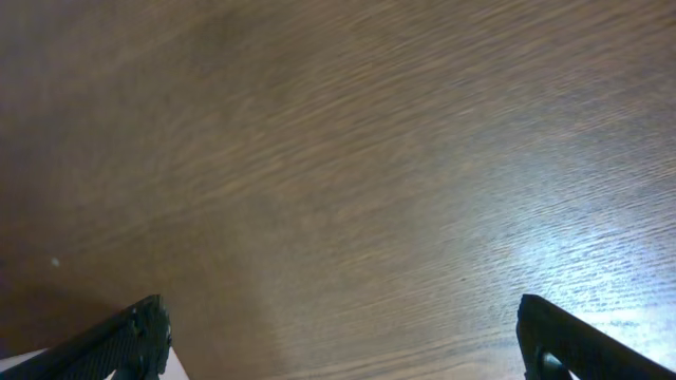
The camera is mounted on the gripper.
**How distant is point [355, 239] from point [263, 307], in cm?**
Somewhere around 8.6 centimetres.

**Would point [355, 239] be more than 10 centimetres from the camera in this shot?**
Yep

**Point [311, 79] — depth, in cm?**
The camera is 19.8 centimetres from point [311, 79].

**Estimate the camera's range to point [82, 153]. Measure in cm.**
It's 22.8 centimetres away.

